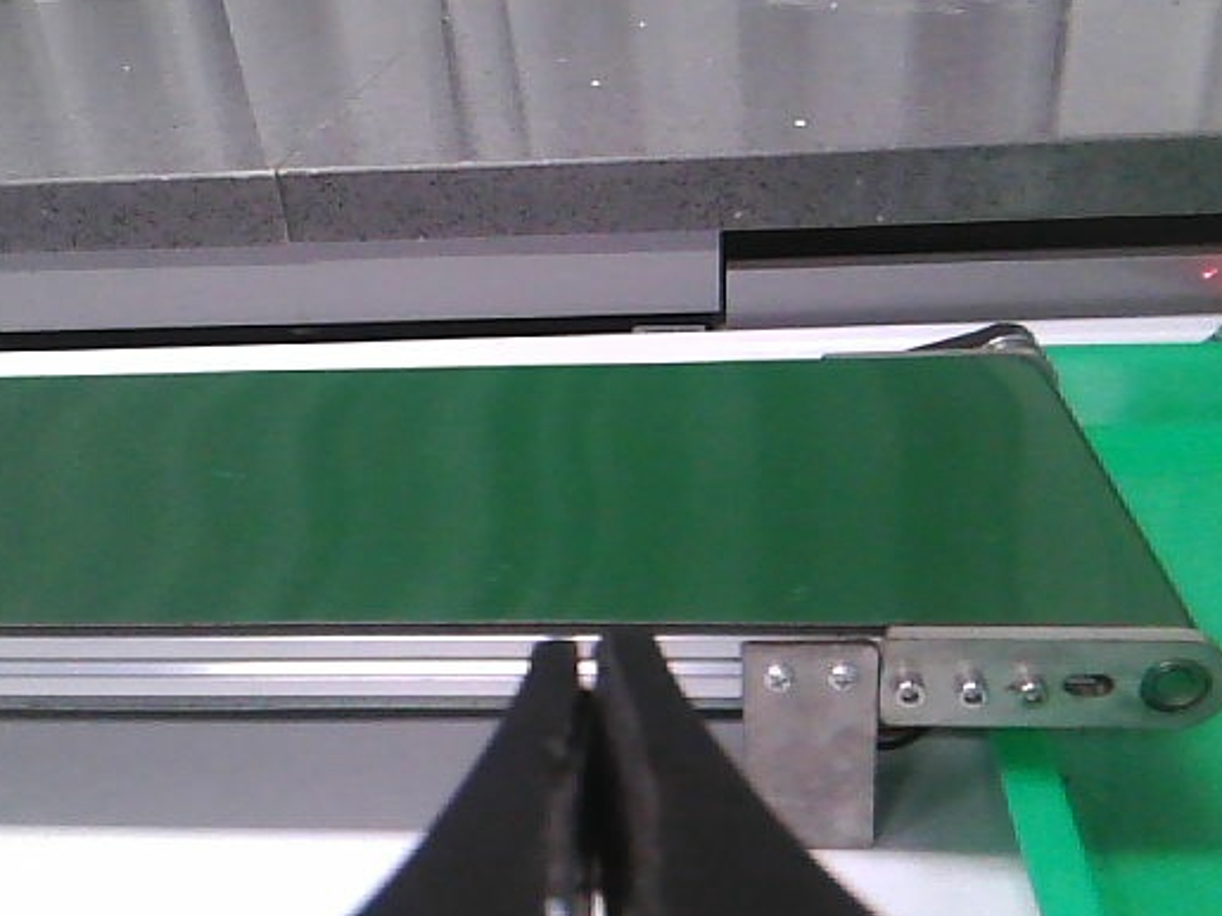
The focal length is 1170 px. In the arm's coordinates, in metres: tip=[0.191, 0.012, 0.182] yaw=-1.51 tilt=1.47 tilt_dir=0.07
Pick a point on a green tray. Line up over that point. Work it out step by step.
Green tray: at (1208, 812)
Spot straight below the gripper: below the picture
Offset right in the picture ≈ 0.154 m
Offset up in the picture ≈ 0.146 m
Picture right, in the arm's axes = (cos(yaw), sin(yaw)) = (cos(-1.51), sin(-1.51)) = (0.061, -0.998)
Picture up, in the arm's axes = (-sin(yaw), cos(yaw)) = (0.998, 0.061)
Move = offset right × picture right + offset up × picture up = 0.154 × (0.061, -0.998) + 0.146 × (0.998, 0.061) = (0.155, -0.145) m
Target = tip + move = (0.191, 0.012) + (0.155, -0.145) = (0.346, -0.133) m
Length of the move = √(0.155² + (-0.145)²) = 0.212 m
Lined up before moving (within 0.02 m)? 0.212 ≥ 0.02, so no
